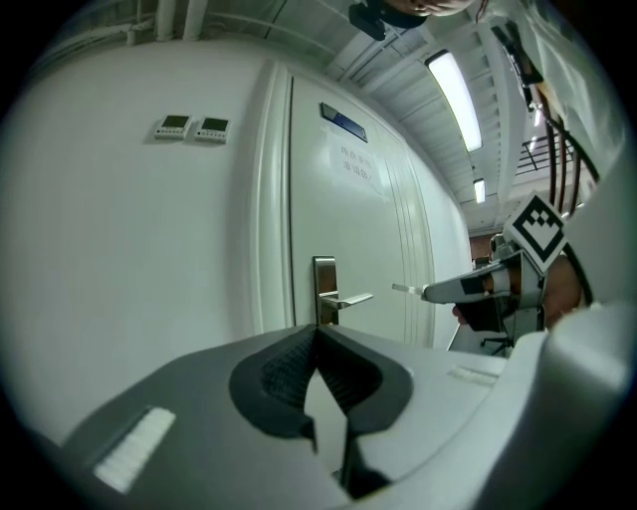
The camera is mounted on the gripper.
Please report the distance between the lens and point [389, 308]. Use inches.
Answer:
Around 22 in.
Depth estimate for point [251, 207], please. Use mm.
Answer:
It's roughly 300 mm from the lens.
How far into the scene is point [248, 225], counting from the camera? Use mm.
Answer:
Depth: 298 mm.
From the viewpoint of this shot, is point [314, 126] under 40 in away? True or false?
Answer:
true
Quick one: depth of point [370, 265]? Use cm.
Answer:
Close to 52 cm.
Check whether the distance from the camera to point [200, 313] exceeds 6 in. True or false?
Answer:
true
